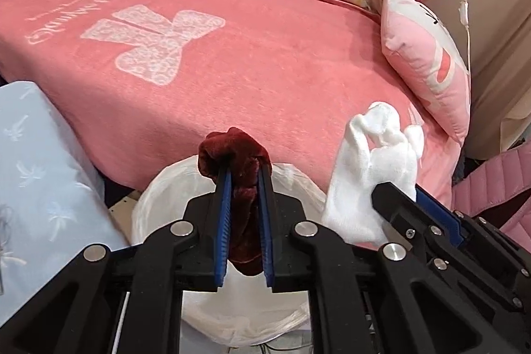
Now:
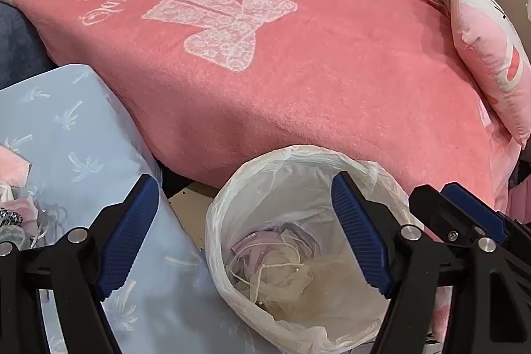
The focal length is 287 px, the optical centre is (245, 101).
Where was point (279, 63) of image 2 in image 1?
[201, 76]
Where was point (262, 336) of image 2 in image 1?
[187, 321]
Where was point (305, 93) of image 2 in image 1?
[223, 103]
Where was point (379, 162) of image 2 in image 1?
[294, 163]
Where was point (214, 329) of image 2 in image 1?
hidden
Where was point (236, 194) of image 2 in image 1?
[159, 195]
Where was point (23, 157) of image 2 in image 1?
out of view
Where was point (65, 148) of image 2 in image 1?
[13, 157]
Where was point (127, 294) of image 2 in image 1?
hidden
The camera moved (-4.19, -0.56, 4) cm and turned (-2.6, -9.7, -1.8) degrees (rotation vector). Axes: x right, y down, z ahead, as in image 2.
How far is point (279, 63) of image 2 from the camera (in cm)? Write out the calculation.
In image 1: (201, 76)
Lens distortion: small
With the camera's turn undone = (201, 76) rotated by (2.6, 9.7, 1.8) degrees = (251, 63)
Disparity in x = 251 − 279 = -28 px
Pixels from centre = 251 − 245 = 6 px
Depth = (focal length × move right − pixels from centre × move ahead) ÷ disparity = (287 × (-4.19) − 6 × 4) ÷ (-28) = (-1202.53 − 24) ÷ (-28) = -1226.53 ÷ (-28) = 43.8 cm
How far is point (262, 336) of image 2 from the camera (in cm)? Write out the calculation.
In image 1: (187, 321)
Lens distortion: too large to triangulate
Depth ≈ 19.3 cm
